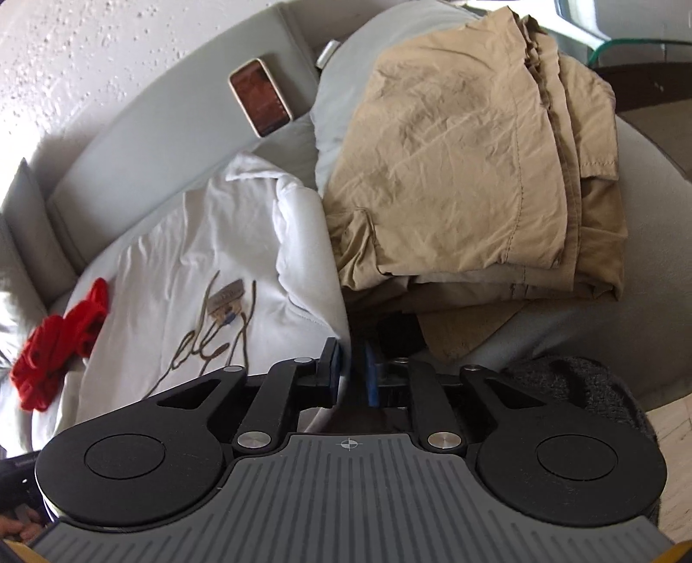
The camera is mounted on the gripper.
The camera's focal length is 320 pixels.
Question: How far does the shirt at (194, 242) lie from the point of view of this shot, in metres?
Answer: Estimated at 0.385 m.

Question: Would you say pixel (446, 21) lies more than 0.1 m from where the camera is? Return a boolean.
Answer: true

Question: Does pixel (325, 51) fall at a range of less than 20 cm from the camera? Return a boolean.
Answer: false

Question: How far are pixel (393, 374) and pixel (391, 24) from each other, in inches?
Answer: 19.7 in

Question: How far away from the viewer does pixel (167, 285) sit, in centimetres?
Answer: It's roughly 35.1 cm from the lens.

